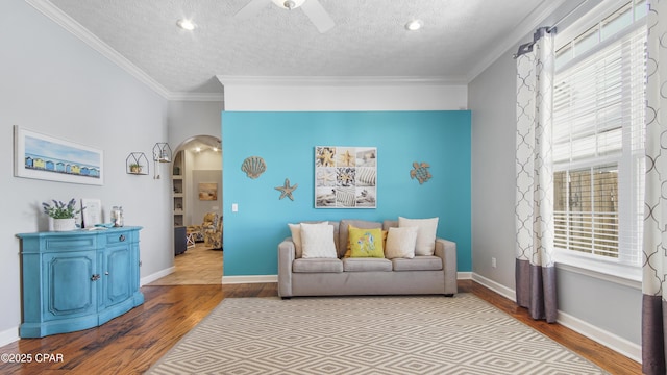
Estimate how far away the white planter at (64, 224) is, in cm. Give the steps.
Edge pixels: (52, 225), (76, 225)
True span ≈ 21.4 cm
Apparent span = 76 - 52 = 24 px
Focal length ≈ 340 px
Distance = focal length · true span / apparent span = 340 · 21.4 / 24 = 303.2 cm
